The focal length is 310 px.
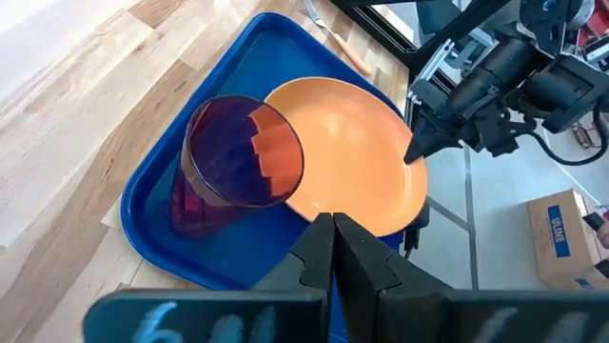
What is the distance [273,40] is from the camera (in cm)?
53.6

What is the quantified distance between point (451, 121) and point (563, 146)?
5126mm

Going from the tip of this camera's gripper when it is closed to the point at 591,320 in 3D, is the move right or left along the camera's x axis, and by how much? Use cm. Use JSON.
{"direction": "right", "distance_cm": 2.4}

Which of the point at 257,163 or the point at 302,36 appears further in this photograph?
the point at 302,36

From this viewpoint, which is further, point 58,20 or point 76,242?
point 58,20

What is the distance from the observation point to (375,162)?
484 millimetres

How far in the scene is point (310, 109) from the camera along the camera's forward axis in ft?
1.570

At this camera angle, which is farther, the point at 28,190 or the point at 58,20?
the point at 58,20

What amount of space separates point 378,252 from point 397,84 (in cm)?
70.6

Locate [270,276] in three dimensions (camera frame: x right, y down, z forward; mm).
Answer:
(-7, 21, 63)

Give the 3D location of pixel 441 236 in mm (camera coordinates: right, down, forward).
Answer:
(953, 441, 2177)

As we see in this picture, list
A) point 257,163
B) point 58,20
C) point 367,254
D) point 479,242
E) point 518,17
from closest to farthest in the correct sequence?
point 367,254 → point 257,163 → point 58,20 → point 518,17 → point 479,242

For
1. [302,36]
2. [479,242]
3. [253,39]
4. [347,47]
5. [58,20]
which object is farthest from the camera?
[479,242]

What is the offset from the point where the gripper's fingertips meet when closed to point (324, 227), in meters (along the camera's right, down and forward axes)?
(-0.005, -0.003, -0.018)

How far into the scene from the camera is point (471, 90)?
388mm

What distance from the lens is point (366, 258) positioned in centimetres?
7.1

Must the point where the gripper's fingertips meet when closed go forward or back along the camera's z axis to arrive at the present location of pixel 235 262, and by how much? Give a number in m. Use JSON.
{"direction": "forward", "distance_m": 0.240}

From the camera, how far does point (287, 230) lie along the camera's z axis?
404mm

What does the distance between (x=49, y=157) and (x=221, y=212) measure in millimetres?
202

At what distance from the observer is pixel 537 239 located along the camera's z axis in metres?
2.934

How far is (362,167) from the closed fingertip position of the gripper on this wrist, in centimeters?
37.9

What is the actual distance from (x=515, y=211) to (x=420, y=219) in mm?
3108

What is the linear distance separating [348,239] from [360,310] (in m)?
0.018

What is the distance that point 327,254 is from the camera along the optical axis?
0.240 feet

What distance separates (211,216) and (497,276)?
2.736m

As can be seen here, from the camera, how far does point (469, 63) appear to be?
2.232 meters

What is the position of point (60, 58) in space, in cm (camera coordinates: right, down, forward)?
(-26.7, -12.6, 33.1)
